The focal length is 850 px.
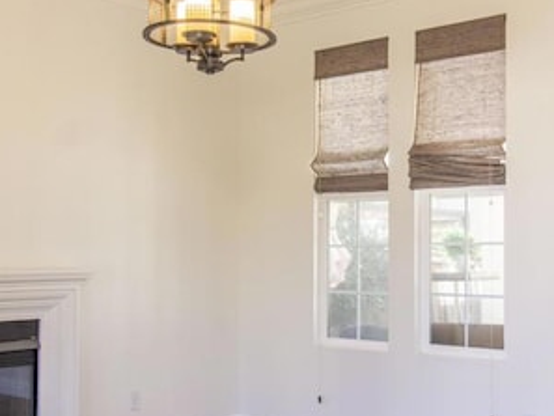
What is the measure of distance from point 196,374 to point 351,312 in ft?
3.62

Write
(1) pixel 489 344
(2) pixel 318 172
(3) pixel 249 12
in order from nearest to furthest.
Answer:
1. (3) pixel 249 12
2. (1) pixel 489 344
3. (2) pixel 318 172

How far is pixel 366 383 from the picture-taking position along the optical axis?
16.7 feet

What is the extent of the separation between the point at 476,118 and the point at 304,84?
1315 mm

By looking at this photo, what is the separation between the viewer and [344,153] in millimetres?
5260

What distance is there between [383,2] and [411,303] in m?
1.80

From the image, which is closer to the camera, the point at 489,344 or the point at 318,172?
the point at 489,344

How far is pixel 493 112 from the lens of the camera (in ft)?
14.9

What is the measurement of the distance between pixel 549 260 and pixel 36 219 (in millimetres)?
2779

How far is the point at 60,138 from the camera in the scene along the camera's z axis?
4967 mm

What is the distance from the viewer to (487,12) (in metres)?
4.60

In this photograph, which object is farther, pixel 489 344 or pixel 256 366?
pixel 256 366

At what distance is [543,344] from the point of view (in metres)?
4.27

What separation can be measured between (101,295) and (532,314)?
2476mm

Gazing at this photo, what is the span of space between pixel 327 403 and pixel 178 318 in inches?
42.9

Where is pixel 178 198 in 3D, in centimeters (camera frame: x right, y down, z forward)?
(-62, -6, 552)

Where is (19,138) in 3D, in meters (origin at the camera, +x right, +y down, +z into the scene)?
(-1.39, -0.37, 4.80)

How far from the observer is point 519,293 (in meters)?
4.37

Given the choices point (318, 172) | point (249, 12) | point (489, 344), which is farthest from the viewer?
point (318, 172)

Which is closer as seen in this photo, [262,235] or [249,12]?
[249,12]

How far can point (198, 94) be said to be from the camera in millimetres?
5657

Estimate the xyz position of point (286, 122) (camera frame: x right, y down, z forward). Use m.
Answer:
(0.07, -0.56, 5.60)

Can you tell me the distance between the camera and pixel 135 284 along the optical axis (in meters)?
5.28
